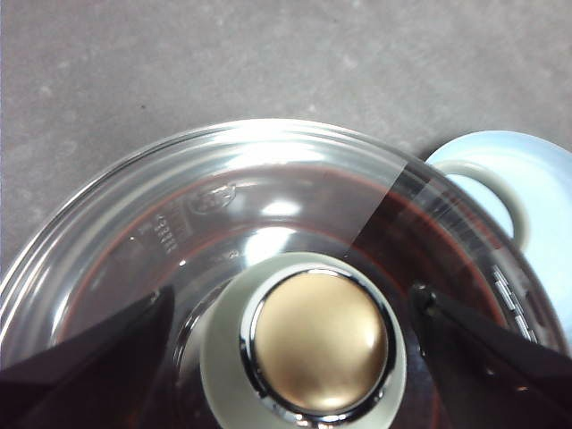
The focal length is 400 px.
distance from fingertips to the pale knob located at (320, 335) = 1.7 cm
